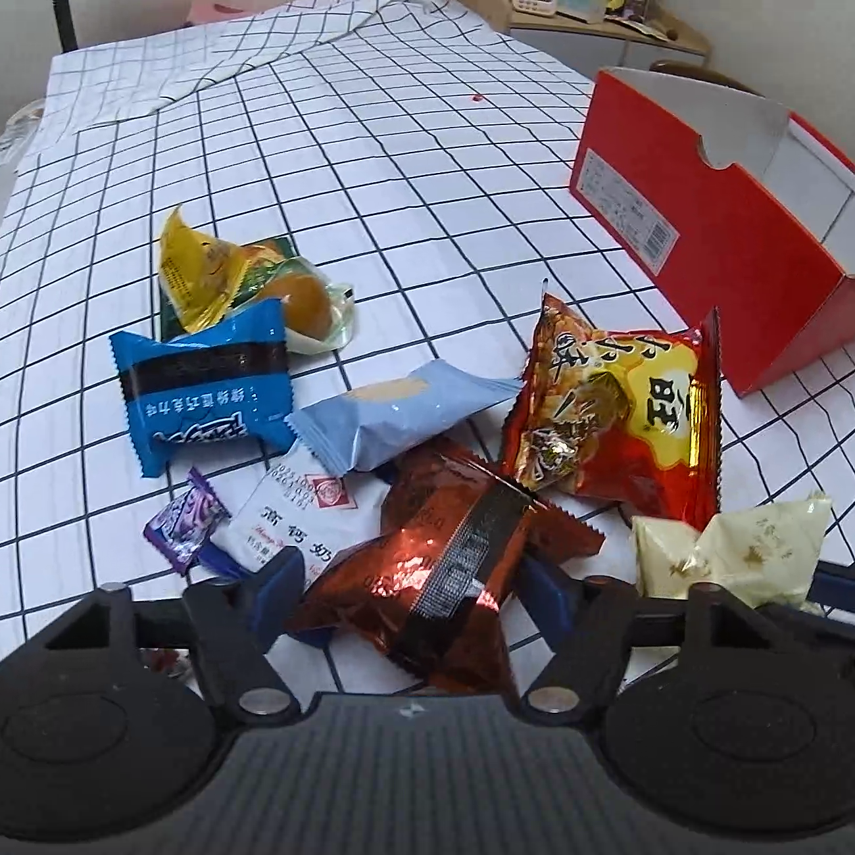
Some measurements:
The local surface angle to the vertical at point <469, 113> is 90 degrees.
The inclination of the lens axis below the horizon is 60 degrees.
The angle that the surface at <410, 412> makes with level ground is 14 degrees.
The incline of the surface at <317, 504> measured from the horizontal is 3 degrees.
